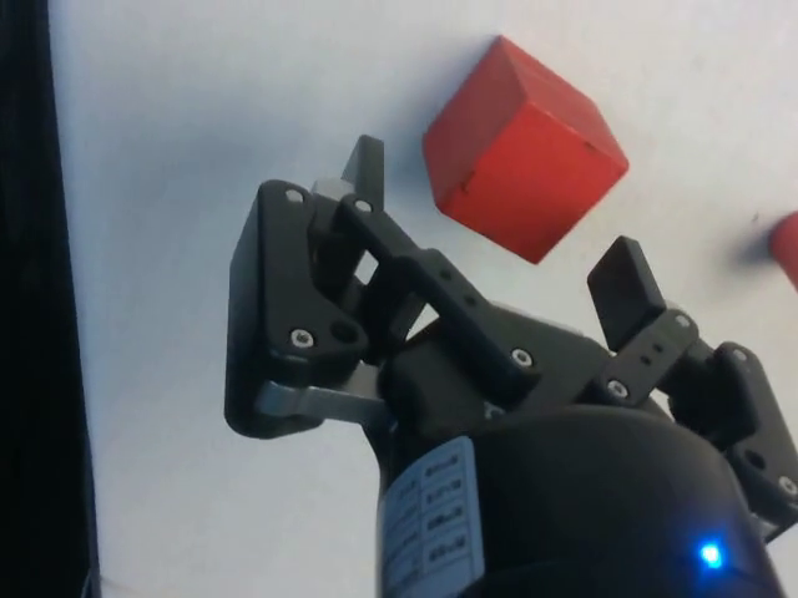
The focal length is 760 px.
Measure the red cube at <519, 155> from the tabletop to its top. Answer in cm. 5.2cm
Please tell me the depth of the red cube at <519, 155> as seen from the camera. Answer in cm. 25.4cm
